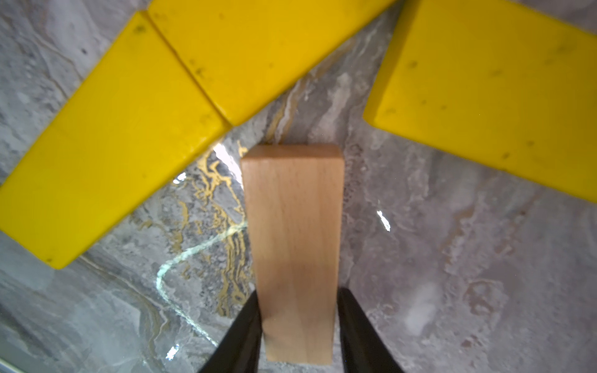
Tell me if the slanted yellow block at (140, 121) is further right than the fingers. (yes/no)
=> no
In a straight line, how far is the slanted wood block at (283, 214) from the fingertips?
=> about 5.3 cm
